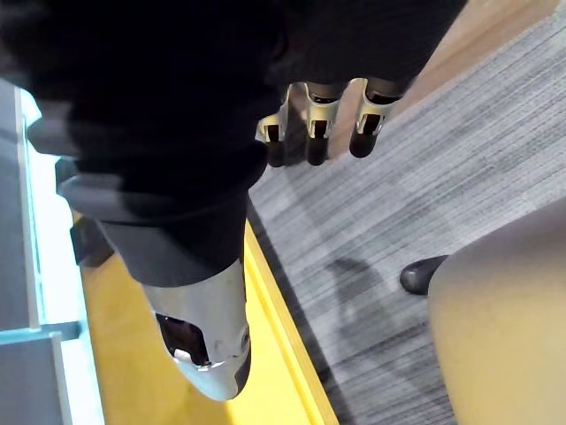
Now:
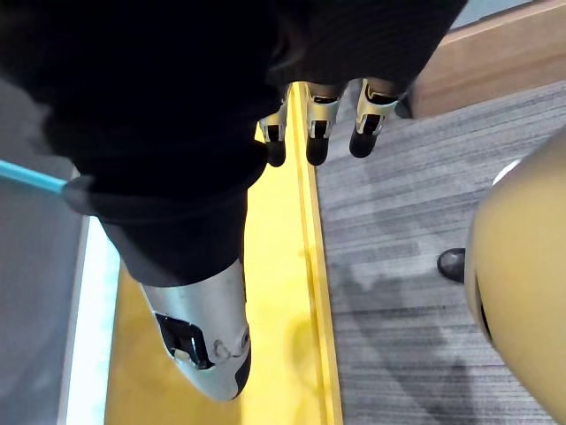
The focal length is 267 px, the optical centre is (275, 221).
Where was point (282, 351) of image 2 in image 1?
out of view
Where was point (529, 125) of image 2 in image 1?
[426, 135]
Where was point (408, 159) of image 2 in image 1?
[339, 196]
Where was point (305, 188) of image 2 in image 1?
[253, 268]
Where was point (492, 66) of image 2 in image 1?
hidden
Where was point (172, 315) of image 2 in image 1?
on the gripper
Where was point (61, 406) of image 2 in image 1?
out of view
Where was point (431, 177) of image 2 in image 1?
[364, 206]
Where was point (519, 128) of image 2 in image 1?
[419, 141]
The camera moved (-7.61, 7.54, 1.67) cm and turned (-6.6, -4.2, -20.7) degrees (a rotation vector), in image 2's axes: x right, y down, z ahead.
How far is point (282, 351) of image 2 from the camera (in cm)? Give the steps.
Match in image 1: out of view, so can't triangulate
Depth by eye ≈ 41.7 cm
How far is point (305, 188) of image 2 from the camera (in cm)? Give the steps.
Match in image 1: (253, 268)
Lens distortion: small
Without the rotation = (253, 268) rotated by (6.6, 4.2, 20.7) degrees = (263, 230)
Shift in x = 263 - 305 = -42 px
Pixels from centre = 263 - 275 = -12 px
Depth = (focal length · move right - pixels from centre · move ahead) / shift = (267 · (-7.61) - (-12) · 1.67) / (-42) = (-2031.87 - (-20.04)) / (-42) = -2011.83 / (-42) = 47.9 cm
